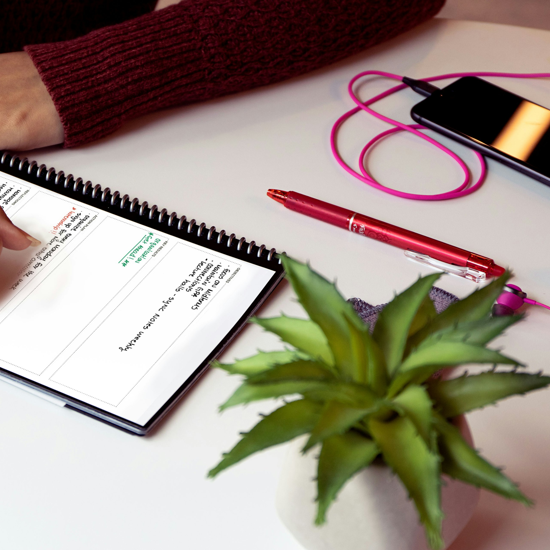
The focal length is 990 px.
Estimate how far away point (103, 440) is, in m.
0.489
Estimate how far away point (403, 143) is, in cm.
63.5
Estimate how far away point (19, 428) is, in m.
0.494
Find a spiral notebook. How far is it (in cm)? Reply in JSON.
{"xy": [95, 294], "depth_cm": 54.1}
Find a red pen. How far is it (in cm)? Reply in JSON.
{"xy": [394, 237], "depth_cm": 56.4}
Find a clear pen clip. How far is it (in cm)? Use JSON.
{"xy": [447, 266], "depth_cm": 55.3}
